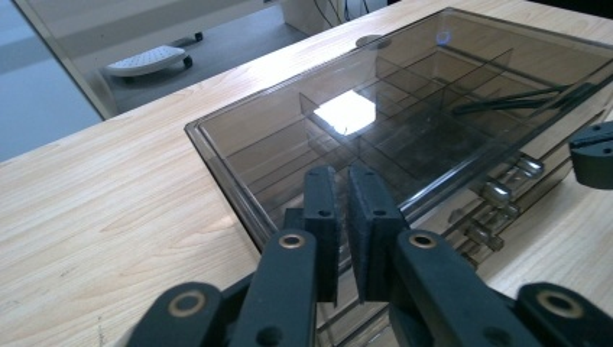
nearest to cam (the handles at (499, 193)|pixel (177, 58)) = The handles at (499, 193)
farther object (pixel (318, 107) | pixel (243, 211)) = Pixel (318, 107)
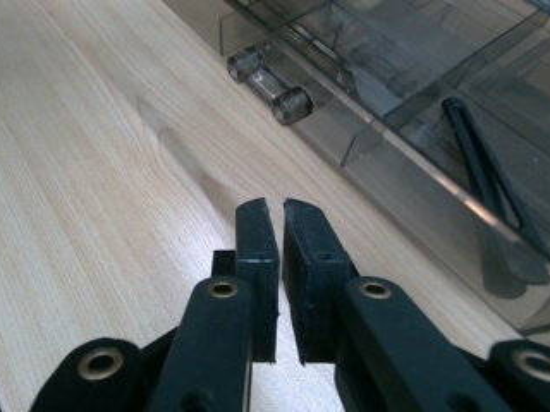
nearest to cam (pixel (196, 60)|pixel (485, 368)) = Pixel (485, 368)
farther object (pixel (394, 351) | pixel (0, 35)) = Pixel (0, 35)
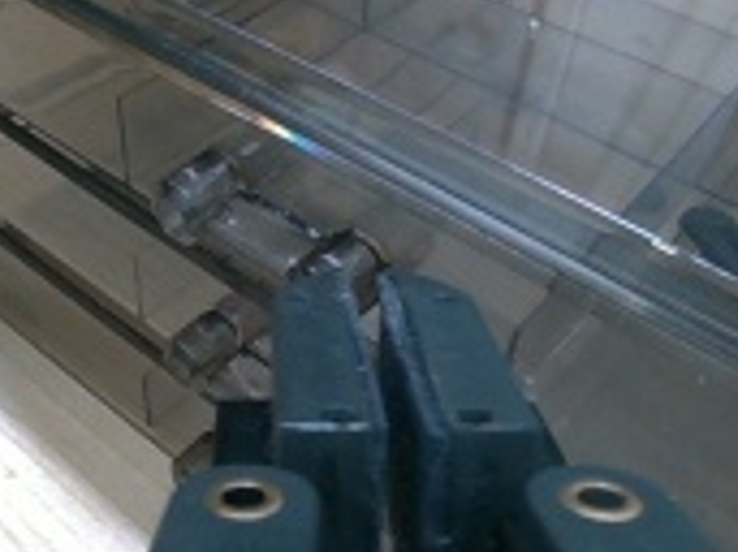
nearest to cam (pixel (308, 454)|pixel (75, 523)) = Pixel (308, 454)
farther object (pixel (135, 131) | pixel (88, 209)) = Pixel (88, 209)
